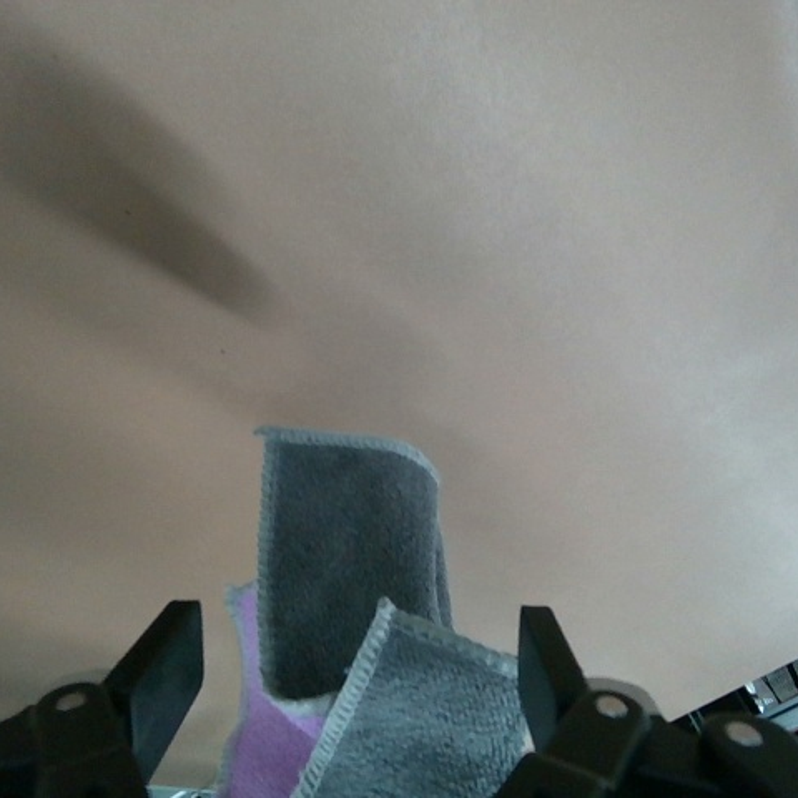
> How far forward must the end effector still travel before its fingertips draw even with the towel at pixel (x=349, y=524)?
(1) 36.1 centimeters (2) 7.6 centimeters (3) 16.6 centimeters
(2) 7.6 centimeters
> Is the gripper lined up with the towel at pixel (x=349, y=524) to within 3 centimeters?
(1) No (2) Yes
(2) Yes
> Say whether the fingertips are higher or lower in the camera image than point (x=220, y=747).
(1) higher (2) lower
(1) higher
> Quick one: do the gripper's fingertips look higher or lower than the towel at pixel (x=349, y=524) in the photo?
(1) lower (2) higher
(1) lower
